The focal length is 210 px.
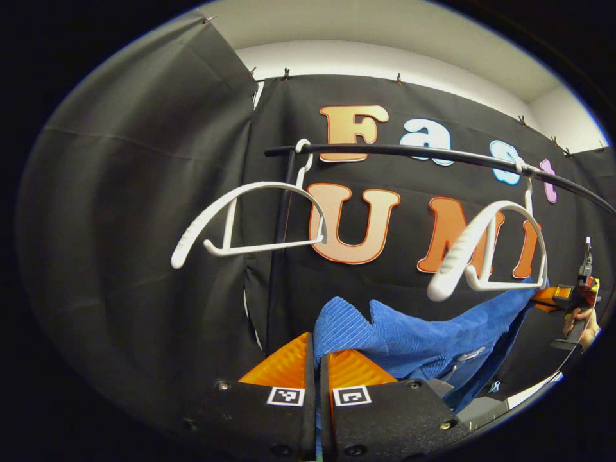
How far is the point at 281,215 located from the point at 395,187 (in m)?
0.541

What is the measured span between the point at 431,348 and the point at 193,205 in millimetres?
636

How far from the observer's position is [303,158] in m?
0.321

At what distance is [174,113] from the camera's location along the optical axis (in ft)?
1.251

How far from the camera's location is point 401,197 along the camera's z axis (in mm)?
681

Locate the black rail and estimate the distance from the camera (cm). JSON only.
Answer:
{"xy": [423, 154], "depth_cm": 22.3}

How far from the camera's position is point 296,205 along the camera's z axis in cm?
79.2

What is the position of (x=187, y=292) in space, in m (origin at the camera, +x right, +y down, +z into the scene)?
(-0.374, 0.211, 0.528)

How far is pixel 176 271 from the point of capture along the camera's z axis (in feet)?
1.598

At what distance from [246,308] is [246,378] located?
82.9 cm

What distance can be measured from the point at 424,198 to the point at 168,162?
2.728 feet

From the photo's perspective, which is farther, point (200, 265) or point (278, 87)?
point (278, 87)

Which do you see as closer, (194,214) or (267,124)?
(194,214)

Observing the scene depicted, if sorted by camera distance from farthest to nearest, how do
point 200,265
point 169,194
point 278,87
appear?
point 278,87 > point 200,265 > point 169,194

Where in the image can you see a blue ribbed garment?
[423, 333]

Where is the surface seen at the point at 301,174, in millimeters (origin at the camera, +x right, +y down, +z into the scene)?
(-11, -98, 305)

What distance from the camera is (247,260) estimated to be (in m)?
0.775

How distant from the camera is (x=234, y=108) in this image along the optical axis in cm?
64.1

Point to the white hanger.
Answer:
(486,247)

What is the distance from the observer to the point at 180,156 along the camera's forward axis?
17.93 inches
